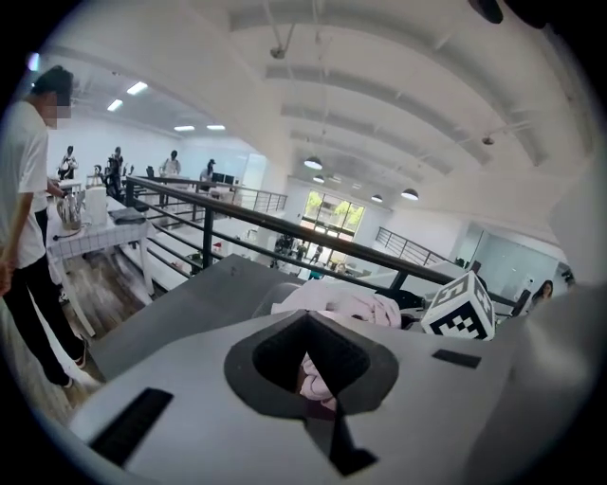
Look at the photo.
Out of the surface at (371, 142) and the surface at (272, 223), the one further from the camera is the surface at (371, 142).
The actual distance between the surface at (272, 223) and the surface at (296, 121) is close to 4.60 metres.
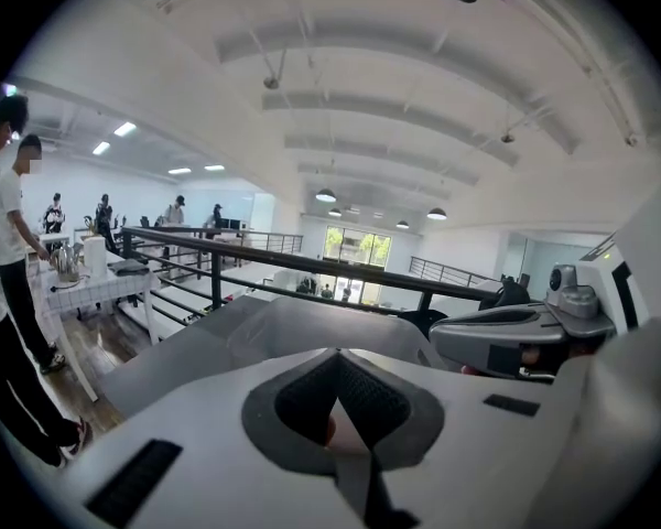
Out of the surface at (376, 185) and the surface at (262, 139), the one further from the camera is the surface at (376, 185).
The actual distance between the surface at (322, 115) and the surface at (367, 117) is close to 0.92 metres.
